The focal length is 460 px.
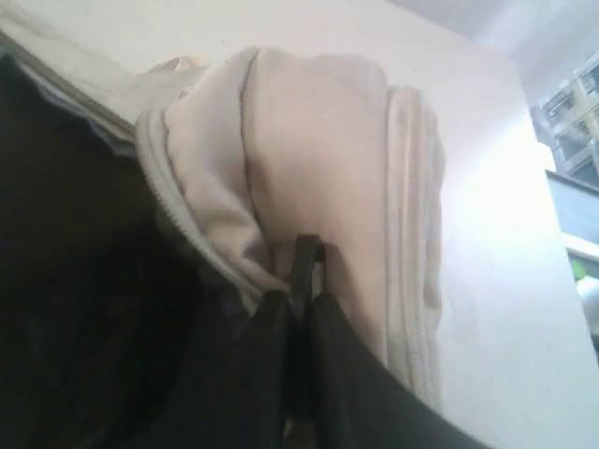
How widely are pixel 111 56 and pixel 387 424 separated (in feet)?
1.217

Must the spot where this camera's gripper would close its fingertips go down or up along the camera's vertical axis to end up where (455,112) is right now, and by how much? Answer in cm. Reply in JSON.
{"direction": "up", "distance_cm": 13.4}

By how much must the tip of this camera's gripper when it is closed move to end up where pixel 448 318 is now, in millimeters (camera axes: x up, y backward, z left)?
(-57, -244, -119)

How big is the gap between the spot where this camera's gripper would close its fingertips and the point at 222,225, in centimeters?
4.5

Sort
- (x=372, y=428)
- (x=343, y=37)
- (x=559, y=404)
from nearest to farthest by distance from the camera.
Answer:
(x=372, y=428) < (x=559, y=404) < (x=343, y=37)

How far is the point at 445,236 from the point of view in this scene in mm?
410

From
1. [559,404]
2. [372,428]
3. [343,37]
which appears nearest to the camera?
[372,428]

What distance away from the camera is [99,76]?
0.340 m

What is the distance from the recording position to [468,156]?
0.482 meters

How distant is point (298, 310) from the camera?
0.105m

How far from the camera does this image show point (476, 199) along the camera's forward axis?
452 millimetres

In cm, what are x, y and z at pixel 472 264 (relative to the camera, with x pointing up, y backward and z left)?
(-5.2, -40.5, -15.2)

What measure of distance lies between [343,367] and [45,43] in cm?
34.9

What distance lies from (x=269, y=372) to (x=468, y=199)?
0.406 metres

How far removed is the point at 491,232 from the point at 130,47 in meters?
0.359

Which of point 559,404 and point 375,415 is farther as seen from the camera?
point 559,404

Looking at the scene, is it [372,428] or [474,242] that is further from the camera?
[474,242]

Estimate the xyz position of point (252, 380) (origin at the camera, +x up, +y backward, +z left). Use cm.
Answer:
(-2.9, -7.7, 0.8)

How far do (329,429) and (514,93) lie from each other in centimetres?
60.8

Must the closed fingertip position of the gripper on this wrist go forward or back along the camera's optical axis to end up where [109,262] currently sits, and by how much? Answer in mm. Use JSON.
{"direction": "forward", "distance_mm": 140}

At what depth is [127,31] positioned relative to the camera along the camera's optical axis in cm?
38.7

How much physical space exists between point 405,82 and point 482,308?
0.251 m

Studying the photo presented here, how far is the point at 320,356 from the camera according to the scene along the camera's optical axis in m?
0.087

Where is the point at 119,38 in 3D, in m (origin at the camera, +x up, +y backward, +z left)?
(0.135, -0.379, 0.146)

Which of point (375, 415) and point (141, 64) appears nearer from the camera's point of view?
point (375, 415)

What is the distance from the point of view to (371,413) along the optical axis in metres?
0.068

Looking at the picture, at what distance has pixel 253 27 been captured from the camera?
45.3cm
